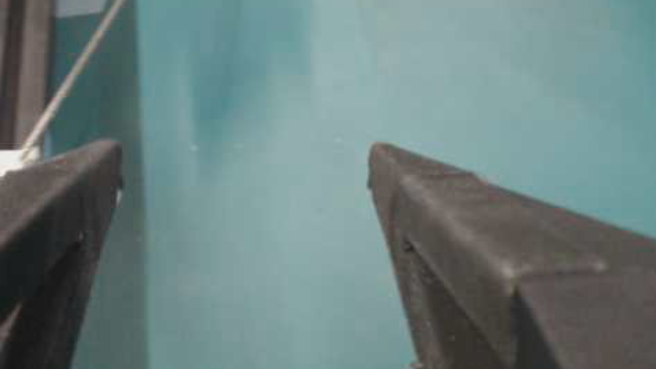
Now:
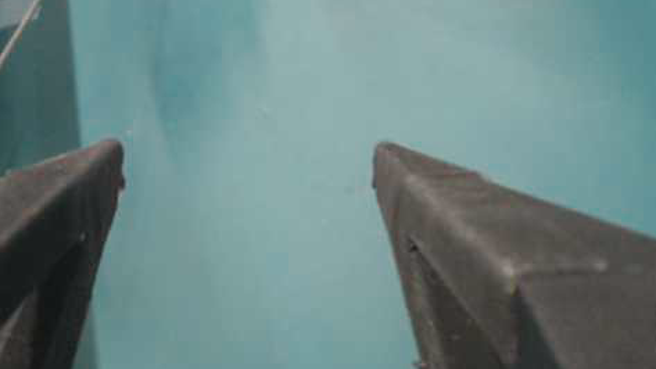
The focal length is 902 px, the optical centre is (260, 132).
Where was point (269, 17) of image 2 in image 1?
[345, 39]
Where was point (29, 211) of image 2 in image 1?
on the gripper
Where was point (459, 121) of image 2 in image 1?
[538, 175]
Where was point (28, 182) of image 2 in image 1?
on the gripper
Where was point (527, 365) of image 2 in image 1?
on the gripper
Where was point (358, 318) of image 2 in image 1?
out of view
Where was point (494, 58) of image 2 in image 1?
[575, 112]
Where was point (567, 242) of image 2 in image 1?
on the gripper
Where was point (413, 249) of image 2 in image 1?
on the gripper
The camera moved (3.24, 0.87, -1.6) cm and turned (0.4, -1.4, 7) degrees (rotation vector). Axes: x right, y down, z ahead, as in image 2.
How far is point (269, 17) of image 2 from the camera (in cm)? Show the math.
Match in image 1: (345, 39)
Lens distortion: small
With the camera's turn undone = (345, 39) rotated by (-0.4, 1.4, -7) degrees = (356, 34)
Shift in x = 356 − 269 = 87 px
Pixels from centre = 356 − 260 = 96 px
Depth = (focal length × move right − pixels from centre × move ahead) ÷ shift = (902 × 3.24 − 96 × (-1.6)) ÷ 87 = (2922.48 − (-153.6)) ÷ 87 = 3076.08 ÷ 87 = 35.4 cm
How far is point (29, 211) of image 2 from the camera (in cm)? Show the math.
Match in image 1: it moves with the camera, so can't triangulate
Depth ≈ 11.1 cm
